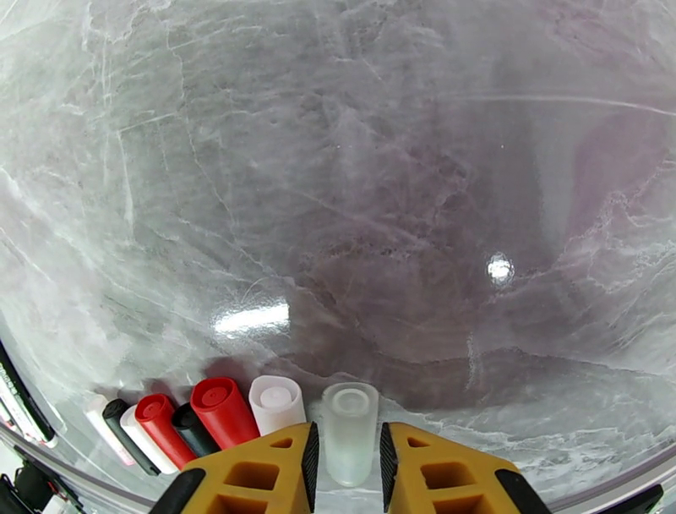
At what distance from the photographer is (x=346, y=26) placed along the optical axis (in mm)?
64

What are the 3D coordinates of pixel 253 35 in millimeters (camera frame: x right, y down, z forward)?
(-21, -50, 66)

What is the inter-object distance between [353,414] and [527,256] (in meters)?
0.06

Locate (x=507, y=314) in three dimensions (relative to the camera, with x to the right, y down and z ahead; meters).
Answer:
(0.041, 0.014, 0.084)

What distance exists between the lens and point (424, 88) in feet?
0.22

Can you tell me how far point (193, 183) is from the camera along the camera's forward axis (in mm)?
82

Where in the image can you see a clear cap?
(349, 423)

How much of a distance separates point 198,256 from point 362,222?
0.147ft

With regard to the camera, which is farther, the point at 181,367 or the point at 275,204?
the point at 181,367

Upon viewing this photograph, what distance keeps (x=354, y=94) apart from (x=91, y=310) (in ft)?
0.39

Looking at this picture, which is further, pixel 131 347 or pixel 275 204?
pixel 131 347

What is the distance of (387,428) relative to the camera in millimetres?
84

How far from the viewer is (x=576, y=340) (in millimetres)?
84

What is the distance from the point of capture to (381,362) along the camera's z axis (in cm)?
9.5

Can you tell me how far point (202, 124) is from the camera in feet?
0.25

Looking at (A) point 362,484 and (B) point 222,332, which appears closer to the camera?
(B) point 222,332

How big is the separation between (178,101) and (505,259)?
0.09 m

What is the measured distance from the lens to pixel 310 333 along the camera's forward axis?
0.09 m
